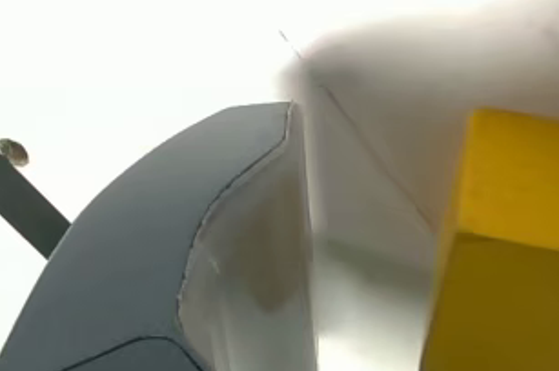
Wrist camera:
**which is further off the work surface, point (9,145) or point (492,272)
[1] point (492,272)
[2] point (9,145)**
[1] point (492,272)

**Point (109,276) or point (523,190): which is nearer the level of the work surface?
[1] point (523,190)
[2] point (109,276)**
[1] point (523,190)

